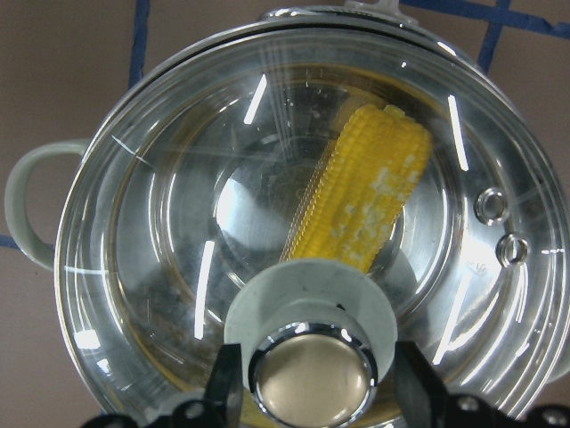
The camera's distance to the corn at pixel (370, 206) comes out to twenty-three centimetres.
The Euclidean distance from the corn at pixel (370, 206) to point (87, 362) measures sixteen centimetres.
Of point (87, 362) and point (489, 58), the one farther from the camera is point (489, 58).
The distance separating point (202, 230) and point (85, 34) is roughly sixteen centimetres.
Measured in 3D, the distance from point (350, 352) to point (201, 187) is seventeen centimetres.
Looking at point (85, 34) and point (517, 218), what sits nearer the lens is point (517, 218).
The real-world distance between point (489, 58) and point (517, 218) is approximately fourteen centimetres.
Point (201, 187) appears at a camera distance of twenty-seven centimetres.
